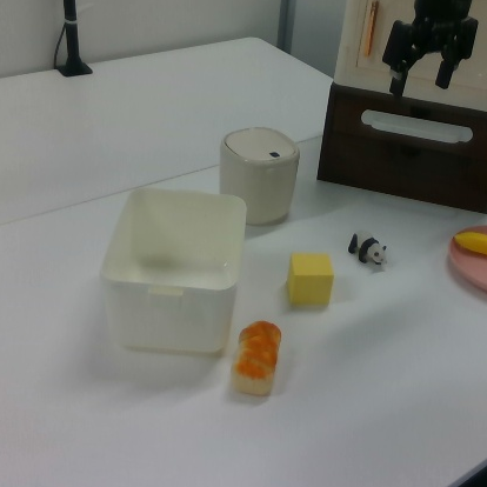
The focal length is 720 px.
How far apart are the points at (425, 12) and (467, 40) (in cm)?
10.6
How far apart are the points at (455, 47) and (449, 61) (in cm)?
3.4
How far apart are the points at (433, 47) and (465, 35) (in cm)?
6.6
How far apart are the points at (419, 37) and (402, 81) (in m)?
0.065
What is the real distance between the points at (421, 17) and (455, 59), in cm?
10.5
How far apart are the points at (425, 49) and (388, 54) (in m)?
0.050
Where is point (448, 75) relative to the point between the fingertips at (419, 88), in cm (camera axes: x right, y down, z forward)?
4.4, -2.0, 0.4
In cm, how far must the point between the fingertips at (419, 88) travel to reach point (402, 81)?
5.4
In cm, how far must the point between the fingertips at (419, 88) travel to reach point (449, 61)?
6.0
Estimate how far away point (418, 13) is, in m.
0.977
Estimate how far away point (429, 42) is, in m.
0.989
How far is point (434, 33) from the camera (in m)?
0.987
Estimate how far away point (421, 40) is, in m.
0.988
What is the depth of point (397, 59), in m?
0.979
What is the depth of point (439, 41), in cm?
100.7
